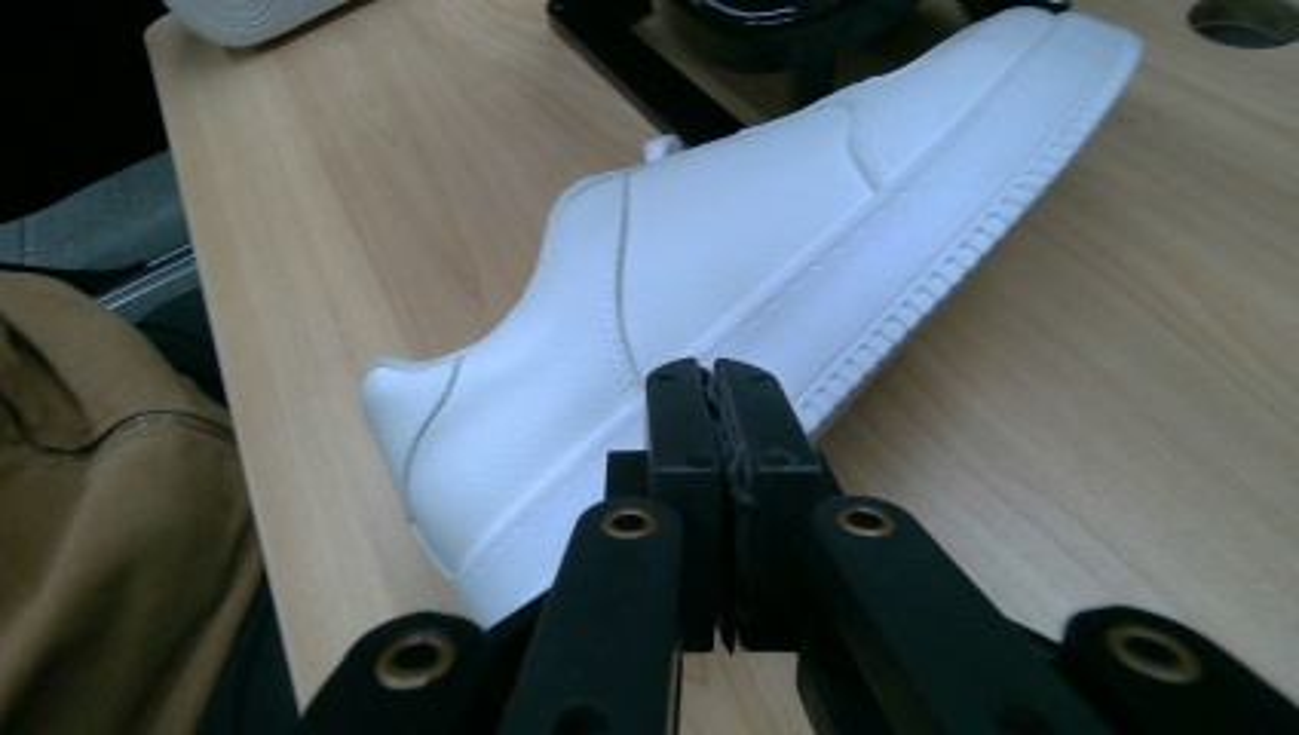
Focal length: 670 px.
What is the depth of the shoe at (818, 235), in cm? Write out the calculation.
Actual size ~ 23.1 cm
Endpoints: (396, 486), (1139, 45)
Apparent size = sqrt((1139 - 396)**2 + (486 - 45)**2) = 864 px
Depth = focal length * actual size / apparent size = 670 * 23.1 / 864 = 17.9 cm
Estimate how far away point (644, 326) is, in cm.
16.3
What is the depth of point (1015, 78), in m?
0.175
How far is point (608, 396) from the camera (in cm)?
15.8
